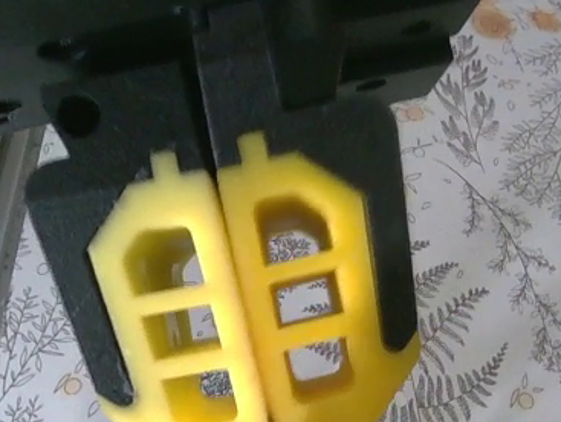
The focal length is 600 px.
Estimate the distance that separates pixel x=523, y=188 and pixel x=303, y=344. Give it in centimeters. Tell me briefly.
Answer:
Straight-line distance, pixel x=523, y=188 to pixel x=303, y=344: 27.8 cm.
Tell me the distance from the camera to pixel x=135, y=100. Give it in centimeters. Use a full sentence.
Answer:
The photo places pixel x=135, y=100 at a depth of 8.8 cm.
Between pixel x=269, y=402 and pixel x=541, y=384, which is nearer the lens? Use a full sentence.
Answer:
In the comparison between pixel x=541, y=384 and pixel x=269, y=402, the closer to the camera is pixel x=269, y=402.
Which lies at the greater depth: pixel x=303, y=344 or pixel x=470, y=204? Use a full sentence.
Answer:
Out of pixel x=303, y=344 and pixel x=470, y=204, the one further from the camera is pixel x=470, y=204.
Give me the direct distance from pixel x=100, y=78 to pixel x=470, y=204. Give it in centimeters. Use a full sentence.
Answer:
The direct distance between pixel x=100, y=78 and pixel x=470, y=204 works out to 27.1 cm.
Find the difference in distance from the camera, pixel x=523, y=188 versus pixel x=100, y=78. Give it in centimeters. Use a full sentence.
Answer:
Along the optical axis, pixel x=523, y=188 is offset behind pixel x=100, y=78 by 24.6 cm.
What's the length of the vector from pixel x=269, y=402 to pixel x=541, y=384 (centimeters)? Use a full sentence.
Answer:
The distance of pixel x=269, y=402 from pixel x=541, y=384 is about 22.1 cm.
